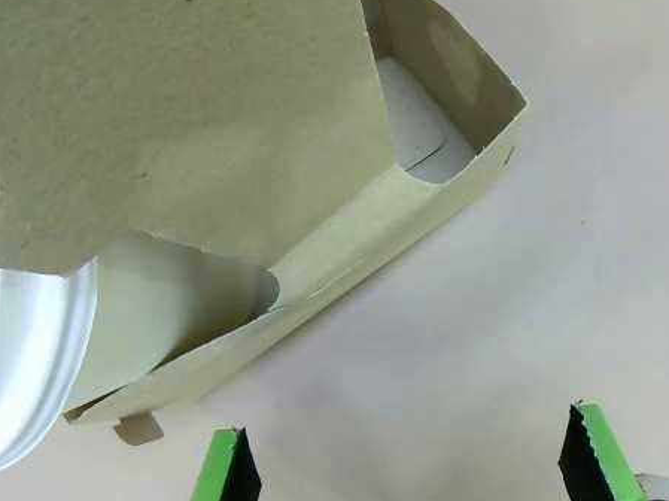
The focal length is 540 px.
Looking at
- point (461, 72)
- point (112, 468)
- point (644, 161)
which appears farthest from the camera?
point (112, 468)

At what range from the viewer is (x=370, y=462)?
9.09 inches

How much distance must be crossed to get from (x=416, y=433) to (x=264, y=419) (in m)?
0.07

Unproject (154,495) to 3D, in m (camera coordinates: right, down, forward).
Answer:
(-0.096, 0.125, 0.251)

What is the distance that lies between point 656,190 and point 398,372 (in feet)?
0.49

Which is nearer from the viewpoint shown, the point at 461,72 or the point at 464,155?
the point at 461,72

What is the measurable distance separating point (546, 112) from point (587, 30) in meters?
0.05

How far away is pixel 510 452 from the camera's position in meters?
0.22

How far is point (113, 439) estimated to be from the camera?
0.853 feet

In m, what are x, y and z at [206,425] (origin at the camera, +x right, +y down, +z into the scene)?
(-0.064, 0.084, 0.250)

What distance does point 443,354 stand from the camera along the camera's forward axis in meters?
0.23

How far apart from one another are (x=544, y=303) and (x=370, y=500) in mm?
120

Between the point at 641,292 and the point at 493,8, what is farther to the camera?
the point at 493,8

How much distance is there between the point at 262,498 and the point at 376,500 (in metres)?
0.06

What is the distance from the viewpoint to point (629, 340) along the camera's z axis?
0.21 meters

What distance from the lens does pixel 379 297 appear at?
241mm

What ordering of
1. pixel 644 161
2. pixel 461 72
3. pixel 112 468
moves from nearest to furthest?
pixel 461 72 < pixel 644 161 < pixel 112 468

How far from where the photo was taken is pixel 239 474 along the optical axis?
119mm

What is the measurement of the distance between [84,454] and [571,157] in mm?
295

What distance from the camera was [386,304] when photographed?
240mm

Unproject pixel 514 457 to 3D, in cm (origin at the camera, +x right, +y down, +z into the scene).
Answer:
(7.9, 9.1, 21.8)

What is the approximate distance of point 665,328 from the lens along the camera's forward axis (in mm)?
211
